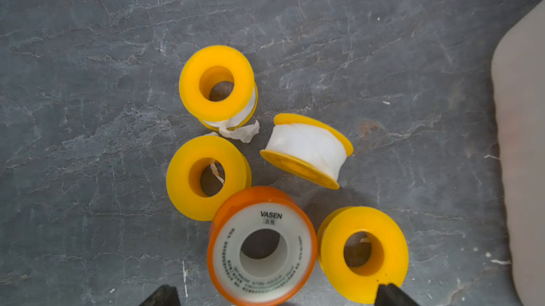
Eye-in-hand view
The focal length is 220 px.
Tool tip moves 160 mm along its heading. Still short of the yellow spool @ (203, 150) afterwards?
No.
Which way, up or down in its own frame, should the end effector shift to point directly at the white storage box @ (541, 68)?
Up.
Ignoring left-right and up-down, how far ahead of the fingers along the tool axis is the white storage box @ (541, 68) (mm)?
Around 88 mm.
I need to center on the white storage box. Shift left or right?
Right.
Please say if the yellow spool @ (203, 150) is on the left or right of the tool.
Left.
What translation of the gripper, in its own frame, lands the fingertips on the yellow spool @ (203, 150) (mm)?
Left by 53 mm / up by 24 mm / forward by 89 mm.
